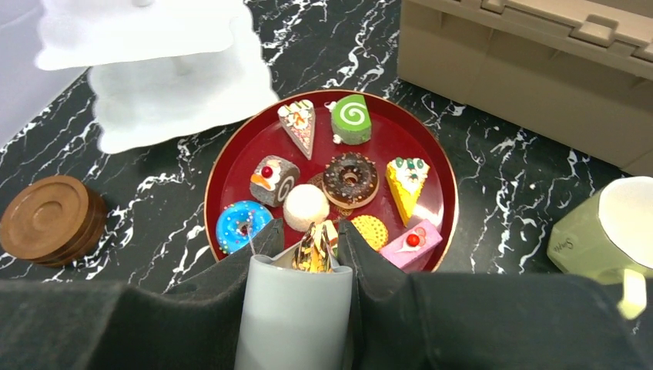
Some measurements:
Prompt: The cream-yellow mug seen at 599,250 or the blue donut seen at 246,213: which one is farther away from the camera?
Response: The blue donut.

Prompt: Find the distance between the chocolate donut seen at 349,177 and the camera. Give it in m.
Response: Around 0.402 m.

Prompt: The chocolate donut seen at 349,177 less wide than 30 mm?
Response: No.

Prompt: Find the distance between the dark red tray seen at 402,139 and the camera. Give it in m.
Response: Around 0.448 m.

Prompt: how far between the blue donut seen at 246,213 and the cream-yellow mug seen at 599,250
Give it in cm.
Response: Around 34.7 cm.

